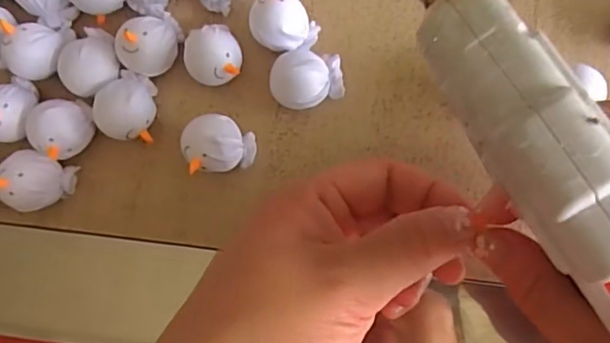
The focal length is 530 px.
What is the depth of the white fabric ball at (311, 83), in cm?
23.9
